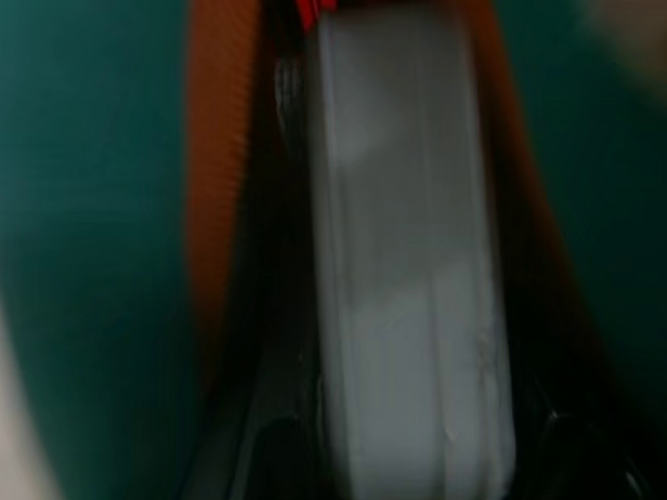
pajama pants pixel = Not in the image
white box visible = YES
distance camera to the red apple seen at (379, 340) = No red apple in this image
